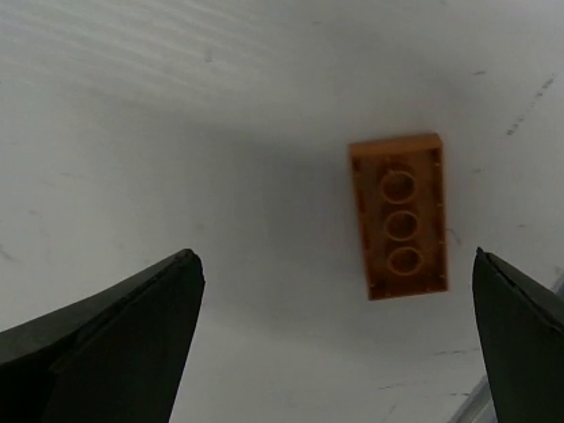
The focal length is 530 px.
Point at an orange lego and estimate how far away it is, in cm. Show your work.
Location: (399, 170)
Opposite edges: (360, 222), (443, 211)
Size in pixels = √((443 - 360)² + (222 - 211)²) = 84 px
Actual size ≈ 3.1 cm
Distance from the camera = focal length · actual size / size in pixels = 530 · 3.1 / 84 = 19.6 cm
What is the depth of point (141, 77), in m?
0.172
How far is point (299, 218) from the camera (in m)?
0.202
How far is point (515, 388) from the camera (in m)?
0.107
